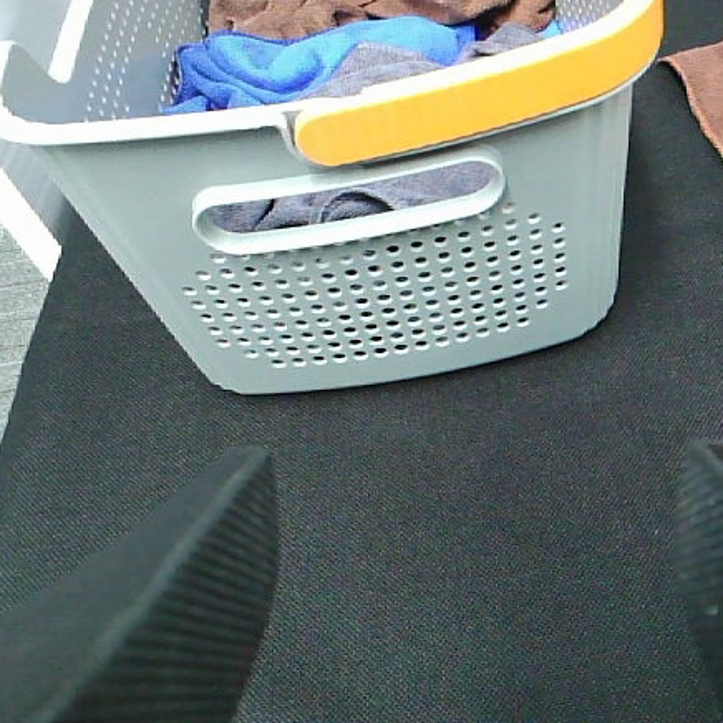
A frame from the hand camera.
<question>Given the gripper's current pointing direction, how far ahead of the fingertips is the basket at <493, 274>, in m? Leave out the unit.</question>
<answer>0.254</answer>
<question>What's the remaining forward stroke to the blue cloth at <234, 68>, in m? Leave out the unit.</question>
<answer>0.404</answer>
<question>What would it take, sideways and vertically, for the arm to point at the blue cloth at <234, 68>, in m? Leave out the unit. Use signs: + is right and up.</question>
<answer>[-0.136, +0.021]</answer>
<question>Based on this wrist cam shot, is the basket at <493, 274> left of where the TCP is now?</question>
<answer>No</answer>
